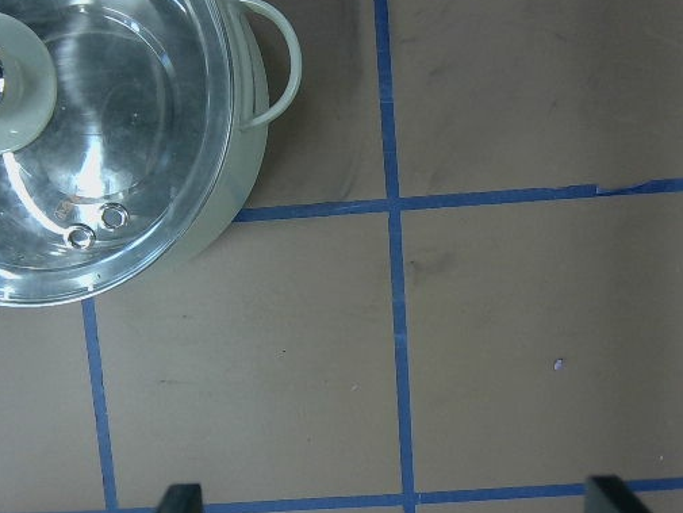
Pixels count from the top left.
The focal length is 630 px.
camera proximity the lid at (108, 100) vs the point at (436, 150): lid at (108, 100)
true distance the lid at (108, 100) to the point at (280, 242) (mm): 170
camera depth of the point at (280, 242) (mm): 484
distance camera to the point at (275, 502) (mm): 514
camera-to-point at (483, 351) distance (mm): 490
